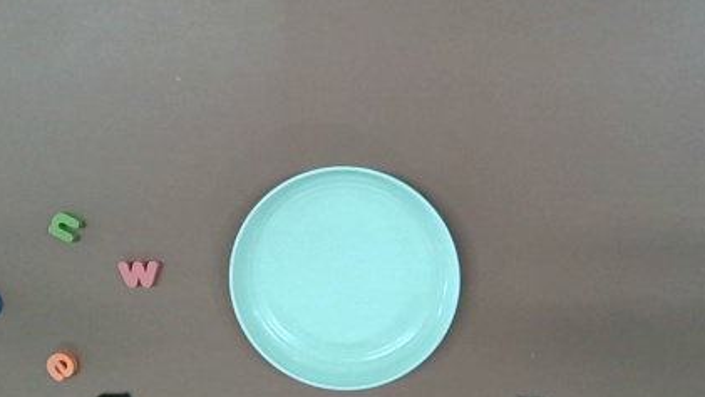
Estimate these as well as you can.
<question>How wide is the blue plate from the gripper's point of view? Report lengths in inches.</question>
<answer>Approx. 8 in.</answer>
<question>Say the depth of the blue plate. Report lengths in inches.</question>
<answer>Approx. 22 in.</answer>
